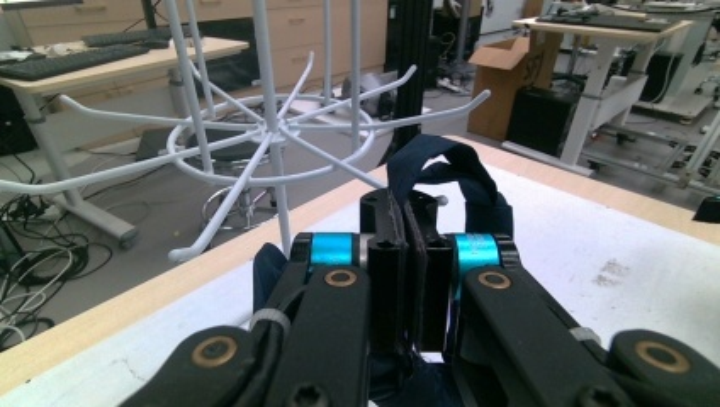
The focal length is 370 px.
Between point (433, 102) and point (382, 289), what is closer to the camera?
point (382, 289)

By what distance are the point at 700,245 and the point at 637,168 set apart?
6.057 feet

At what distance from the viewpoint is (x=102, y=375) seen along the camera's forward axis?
0.940ft

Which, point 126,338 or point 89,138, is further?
point 89,138

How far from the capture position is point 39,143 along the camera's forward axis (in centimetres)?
133.7

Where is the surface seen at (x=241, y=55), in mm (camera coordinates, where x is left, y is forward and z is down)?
(818, 2536, -1028)

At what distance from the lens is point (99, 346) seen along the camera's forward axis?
1.010ft

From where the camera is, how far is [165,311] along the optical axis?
0.341 metres

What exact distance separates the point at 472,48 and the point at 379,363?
411.0 cm

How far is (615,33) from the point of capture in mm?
1560

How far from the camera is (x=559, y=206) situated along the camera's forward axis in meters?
0.502

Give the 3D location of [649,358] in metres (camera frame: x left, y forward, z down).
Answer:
(-0.042, 0.054, 0.023)

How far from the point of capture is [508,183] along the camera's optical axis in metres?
0.552

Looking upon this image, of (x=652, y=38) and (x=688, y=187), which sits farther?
(x=688, y=187)

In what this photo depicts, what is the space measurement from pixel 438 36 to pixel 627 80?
1.828 m

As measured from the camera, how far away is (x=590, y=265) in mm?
401

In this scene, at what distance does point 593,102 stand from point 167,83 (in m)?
2.048

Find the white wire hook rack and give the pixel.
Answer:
(270, 134)
